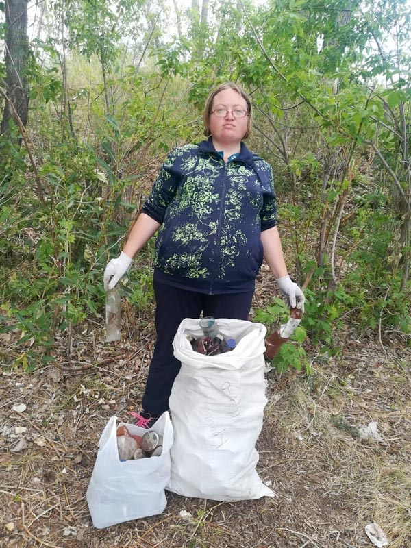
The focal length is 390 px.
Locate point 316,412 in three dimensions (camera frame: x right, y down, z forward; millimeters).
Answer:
(640, 797, 2242)

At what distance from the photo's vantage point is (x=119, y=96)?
129 inches

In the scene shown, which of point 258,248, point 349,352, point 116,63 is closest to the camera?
point 258,248

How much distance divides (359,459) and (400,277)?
137 cm

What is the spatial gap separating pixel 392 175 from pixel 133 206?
165cm

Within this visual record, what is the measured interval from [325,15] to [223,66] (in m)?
0.74

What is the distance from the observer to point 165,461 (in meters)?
1.48

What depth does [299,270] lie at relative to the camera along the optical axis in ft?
9.46

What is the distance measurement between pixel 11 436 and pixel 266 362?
1.50m

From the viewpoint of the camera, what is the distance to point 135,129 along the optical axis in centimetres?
234

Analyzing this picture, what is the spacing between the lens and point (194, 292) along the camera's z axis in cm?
168

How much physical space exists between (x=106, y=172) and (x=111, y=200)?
0.57 m

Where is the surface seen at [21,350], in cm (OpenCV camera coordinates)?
(-114, 47, 242)

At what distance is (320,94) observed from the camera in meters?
2.11

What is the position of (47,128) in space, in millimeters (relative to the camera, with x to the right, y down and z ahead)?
(-1152, -1062, 2848)

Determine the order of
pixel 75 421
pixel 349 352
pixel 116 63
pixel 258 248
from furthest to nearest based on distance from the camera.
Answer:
1. pixel 116 63
2. pixel 349 352
3. pixel 75 421
4. pixel 258 248

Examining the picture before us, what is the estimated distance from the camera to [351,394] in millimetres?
2400

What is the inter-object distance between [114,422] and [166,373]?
45 centimetres

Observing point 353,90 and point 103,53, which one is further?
point 103,53

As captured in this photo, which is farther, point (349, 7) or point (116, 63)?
point (116, 63)

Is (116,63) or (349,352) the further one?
(116,63)

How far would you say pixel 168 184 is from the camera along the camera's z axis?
5.40ft

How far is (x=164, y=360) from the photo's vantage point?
6.09ft
